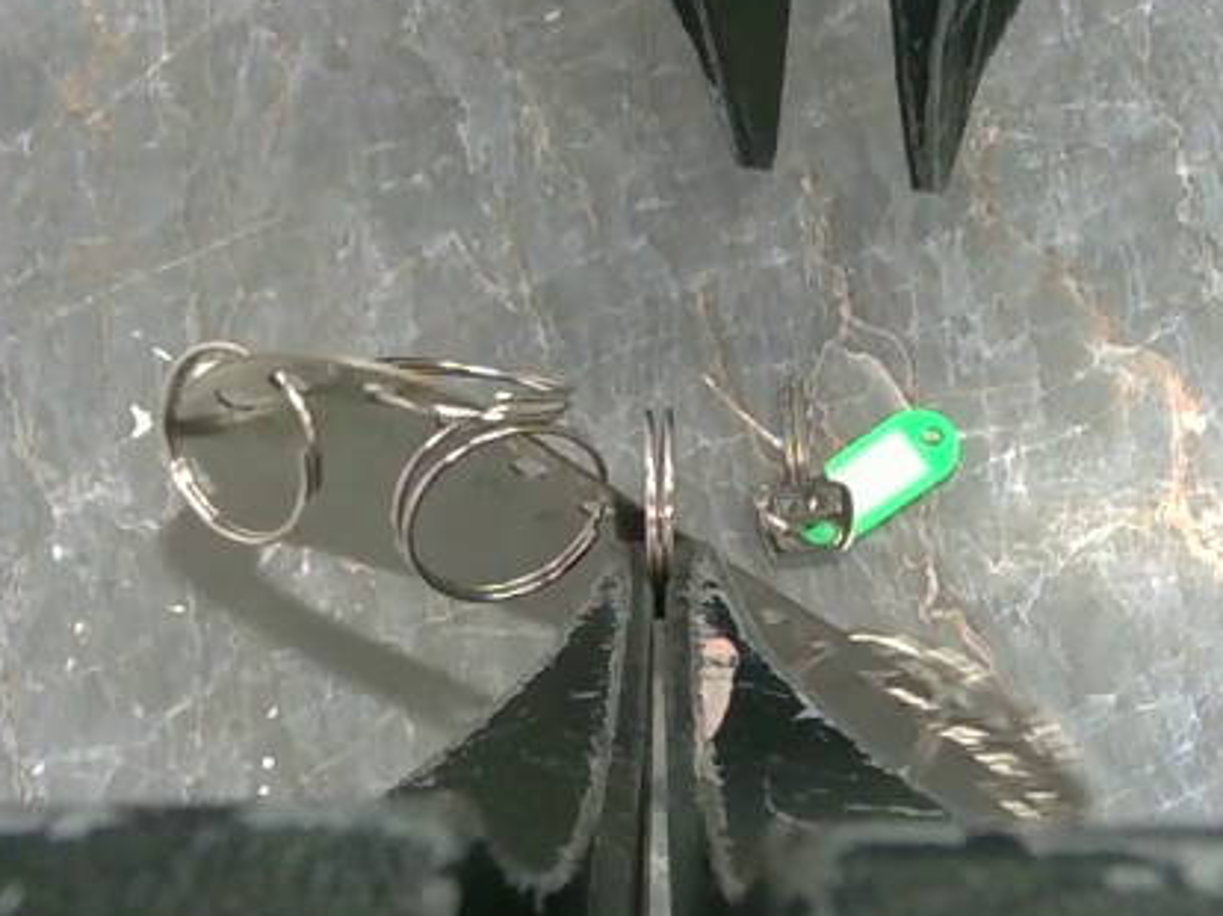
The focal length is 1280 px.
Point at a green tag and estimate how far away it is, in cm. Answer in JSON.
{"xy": [890, 468], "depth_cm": 33.5}
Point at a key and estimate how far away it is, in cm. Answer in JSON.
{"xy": [802, 512], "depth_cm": 33.8}
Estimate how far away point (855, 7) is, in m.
0.391
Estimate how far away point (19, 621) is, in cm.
37.9
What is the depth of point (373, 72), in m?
0.422
